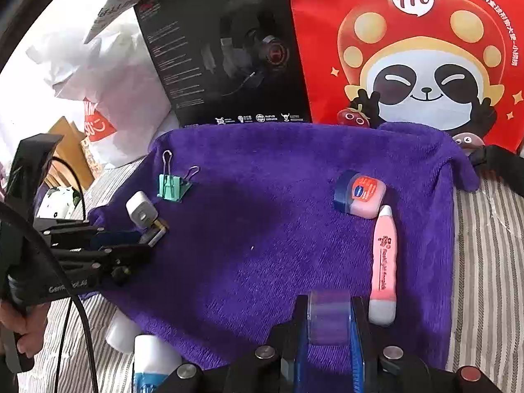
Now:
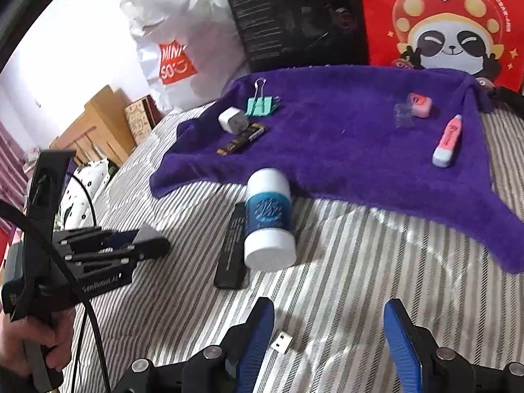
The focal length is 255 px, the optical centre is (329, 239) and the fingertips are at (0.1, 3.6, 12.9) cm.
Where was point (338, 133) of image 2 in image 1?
[248, 248]
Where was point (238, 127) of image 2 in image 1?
[144, 220]
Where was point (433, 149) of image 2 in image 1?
[368, 299]
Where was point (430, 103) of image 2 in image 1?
[382, 193]
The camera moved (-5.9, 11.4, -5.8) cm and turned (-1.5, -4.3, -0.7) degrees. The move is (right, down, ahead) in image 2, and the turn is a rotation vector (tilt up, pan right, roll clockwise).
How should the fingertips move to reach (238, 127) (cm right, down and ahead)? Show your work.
In image 1: (144, 220)
Lens distortion: too large to triangulate
Estimated depth ≈ 28.6 cm
Right of the camera ≈ -11.6 cm
Down from the camera ≈ -14.2 cm
Offset = (right, down, depth) - fingertips = (-11.6, -14.2, 28.6) - (0.1, 3.6, 12.9) = (-11.7, -17.8, 15.7) cm
Between the fingers? no
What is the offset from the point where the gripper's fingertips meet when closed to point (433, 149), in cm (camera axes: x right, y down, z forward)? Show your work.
In image 1: (368, 299)
Lens distortion: too large to triangulate
Estimated depth ≈ 21.8 cm
Right of the camera ≈ 10.0 cm
Down from the camera ≈ -8.5 cm
Offset = (right, down, depth) - fingertips = (10.0, -8.5, 21.8) - (0.1, 3.6, 12.9) = (9.9, -12.1, 8.9) cm
Between the fingers? no
